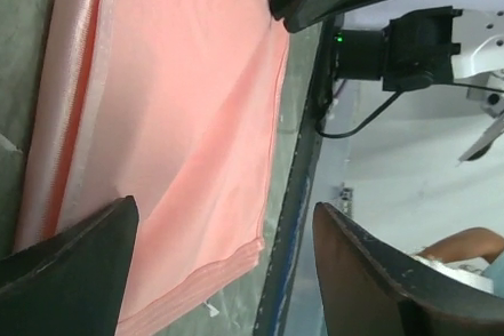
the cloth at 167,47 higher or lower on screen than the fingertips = higher
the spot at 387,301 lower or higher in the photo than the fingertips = lower
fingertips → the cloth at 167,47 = 7.4 cm
